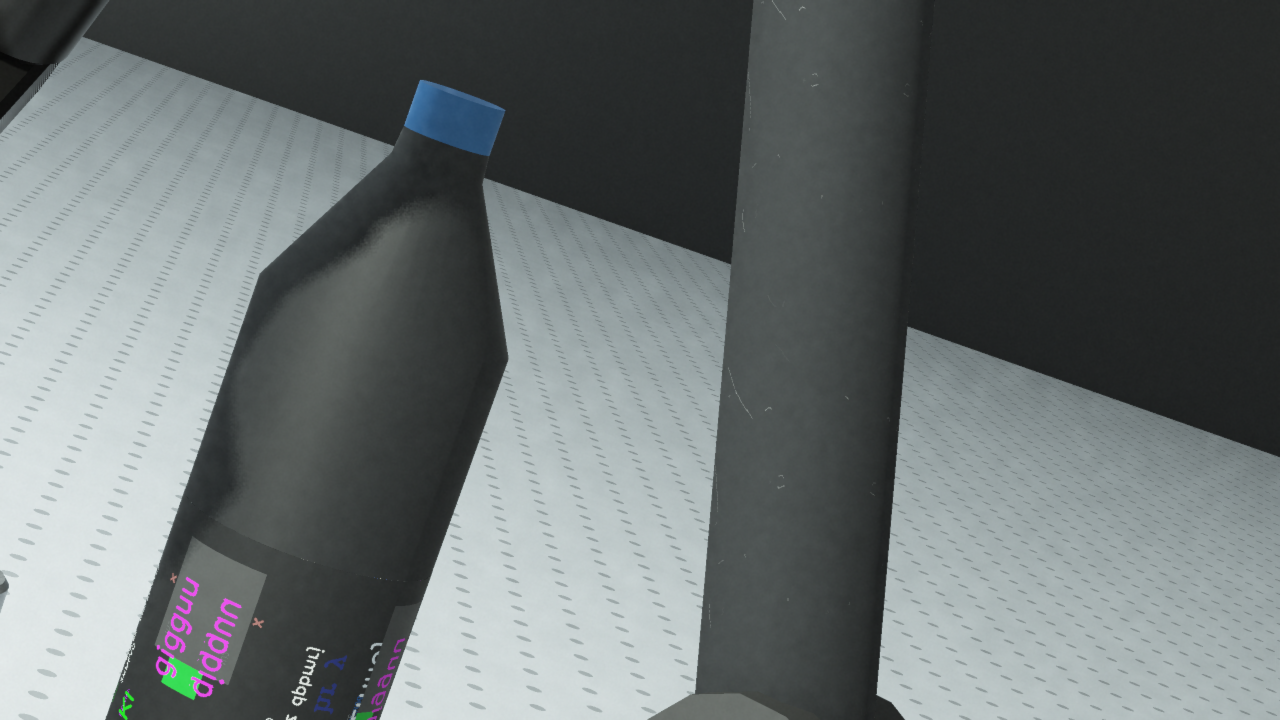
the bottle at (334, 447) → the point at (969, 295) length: 355 cm
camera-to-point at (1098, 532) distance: 291 cm
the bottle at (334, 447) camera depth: 93 cm
